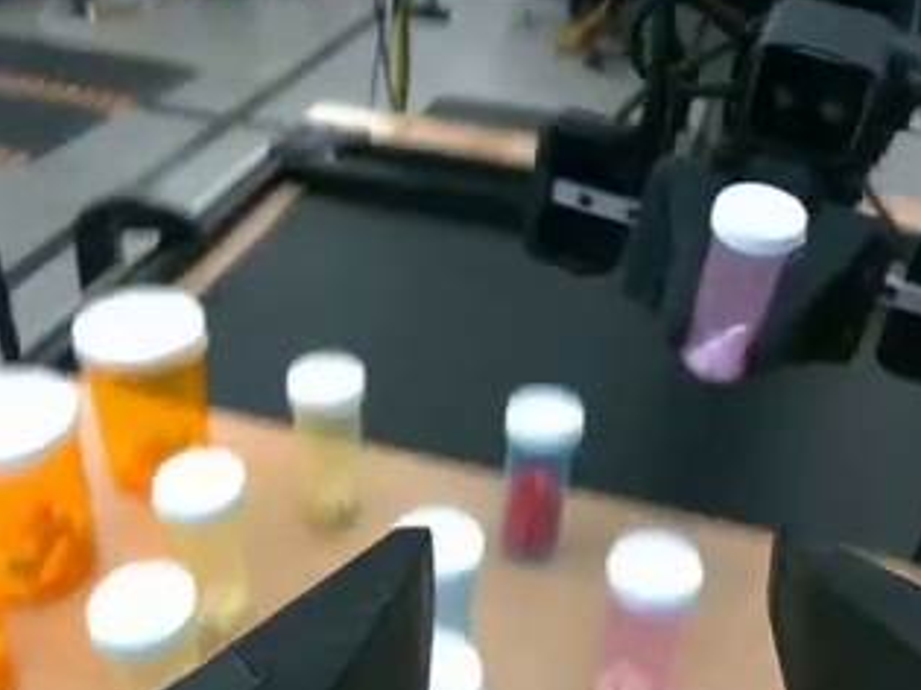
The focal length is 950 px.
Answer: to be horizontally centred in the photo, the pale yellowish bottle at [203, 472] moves right.
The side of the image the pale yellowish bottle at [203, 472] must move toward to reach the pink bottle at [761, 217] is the right.
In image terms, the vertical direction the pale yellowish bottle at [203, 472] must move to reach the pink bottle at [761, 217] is up.
